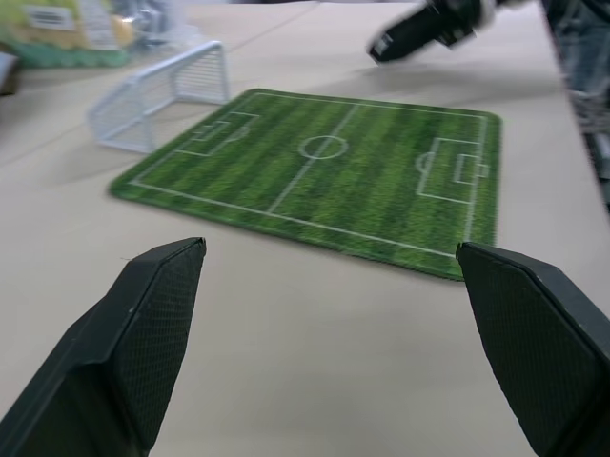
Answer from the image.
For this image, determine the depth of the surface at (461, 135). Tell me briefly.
275 mm, roughly.
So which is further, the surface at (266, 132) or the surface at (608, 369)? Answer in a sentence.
The farther one is the surface at (266, 132).
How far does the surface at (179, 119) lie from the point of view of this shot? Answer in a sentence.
The depth is 337 mm.
